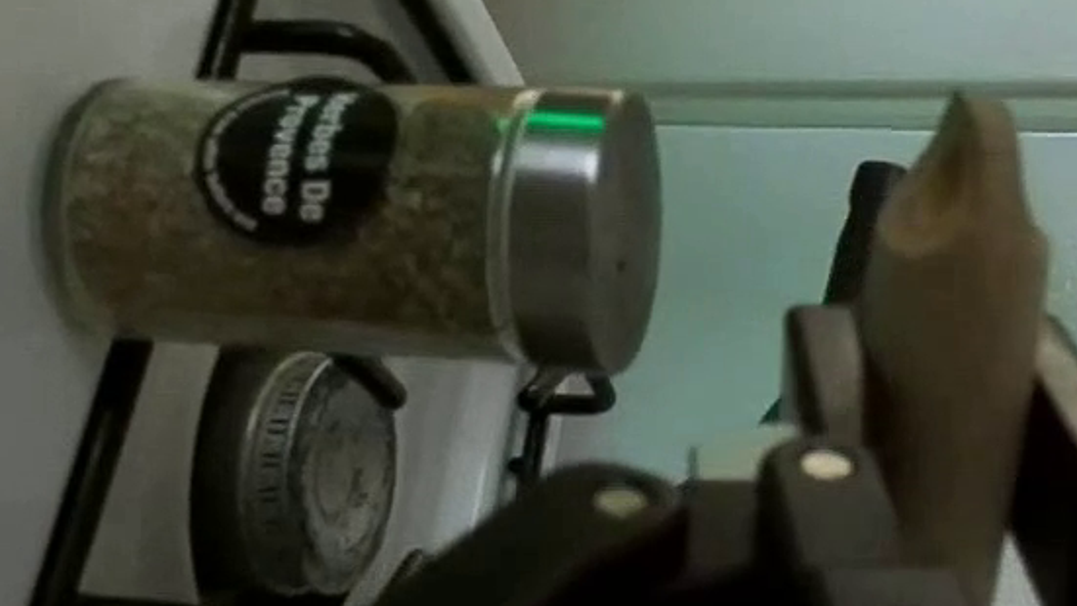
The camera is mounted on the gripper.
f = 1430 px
What distance is the small spice jar seen at (305,216) from the camera at, in m? approximately 0.209 m
longest dimension the small spice jar seen at (305,216)
I need it in m. approximately 0.094 m
will need to grip the small spice jar seen at (305,216), how wide is it
I need it in m. approximately 0.040 m
